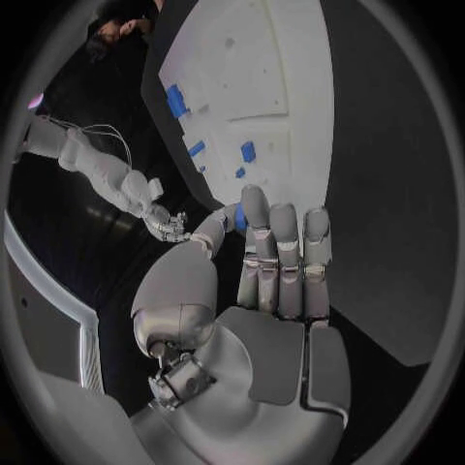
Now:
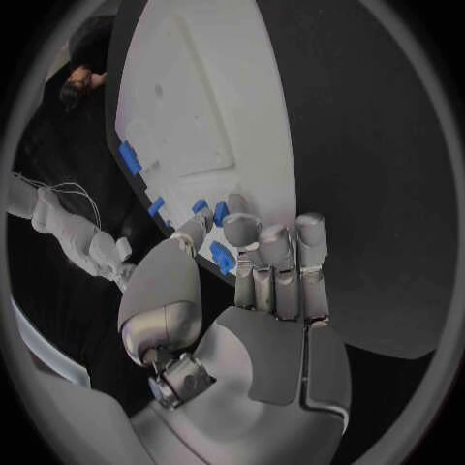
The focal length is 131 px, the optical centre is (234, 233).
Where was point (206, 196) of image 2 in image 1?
[255, 139]
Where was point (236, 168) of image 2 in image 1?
[289, 117]
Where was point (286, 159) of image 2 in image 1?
[329, 117]
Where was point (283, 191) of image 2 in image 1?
[323, 141]
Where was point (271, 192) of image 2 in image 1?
[314, 141]
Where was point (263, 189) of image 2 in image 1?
[308, 137]
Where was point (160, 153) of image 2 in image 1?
[213, 97]
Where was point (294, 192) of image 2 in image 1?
[332, 144]
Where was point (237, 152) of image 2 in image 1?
[292, 105]
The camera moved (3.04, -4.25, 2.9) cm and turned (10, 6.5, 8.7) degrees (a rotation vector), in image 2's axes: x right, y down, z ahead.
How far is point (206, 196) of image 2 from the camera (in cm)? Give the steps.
Same point in image 1: (255, 139)
Lens distortion: too large to triangulate
Estimated depth ~ 16.0 cm
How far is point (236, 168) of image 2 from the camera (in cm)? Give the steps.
Same point in image 1: (289, 117)
Lens distortion: too large to triangulate
Estimated depth ~ 11.1 cm
